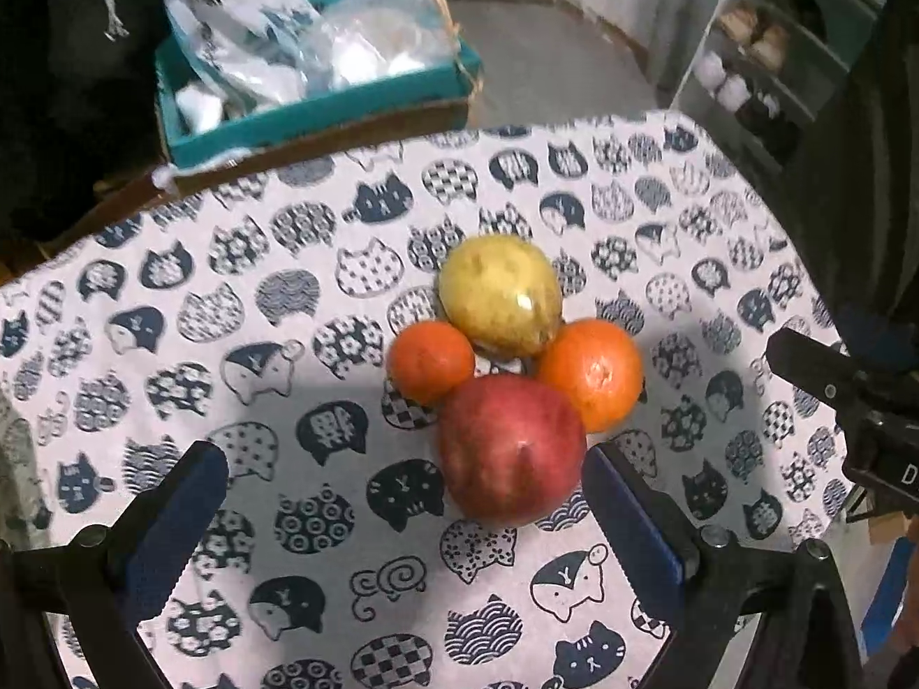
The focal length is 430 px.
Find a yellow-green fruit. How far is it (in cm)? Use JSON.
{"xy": [500, 288], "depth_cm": 20.3}
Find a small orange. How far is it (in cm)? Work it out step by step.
Location: (430, 357)
Endpoints: (395, 384), (464, 334)
Apparent size = √((464 - 395)² + (384 - 334)²) = 85 px
Actual size ≈ 4.3 cm
Depth = focal length × actual size / apparent size = 430 × 4.3 / 85 = 21.8 cm
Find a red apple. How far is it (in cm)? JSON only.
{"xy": [511, 442], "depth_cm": 16.2}
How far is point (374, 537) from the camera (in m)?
0.199
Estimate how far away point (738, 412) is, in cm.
23.0
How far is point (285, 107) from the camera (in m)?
0.362
